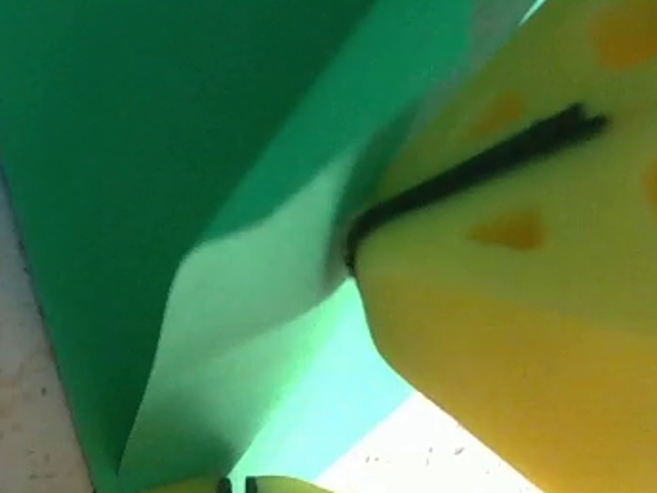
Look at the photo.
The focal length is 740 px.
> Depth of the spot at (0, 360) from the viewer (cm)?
I'd say 6.4 cm.
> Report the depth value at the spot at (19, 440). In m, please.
Its depth is about 0.068 m.
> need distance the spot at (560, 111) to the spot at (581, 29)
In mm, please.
Best guess: 11 mm.
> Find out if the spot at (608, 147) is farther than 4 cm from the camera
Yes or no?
yes
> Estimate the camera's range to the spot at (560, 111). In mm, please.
59 mm, roughly.
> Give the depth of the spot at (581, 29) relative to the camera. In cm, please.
It's about 6.5 cm away.
